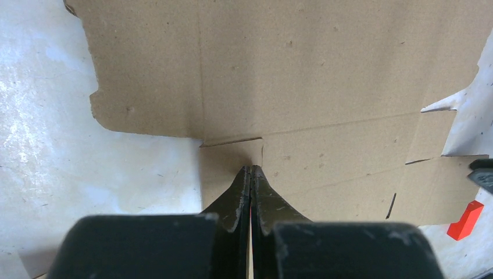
How far ahead of your fingertips is the red block, counting only the way the gripper faces?

roughly 31 mm

Quick one: lateral offset from the jaws to the red block?

255 mm right

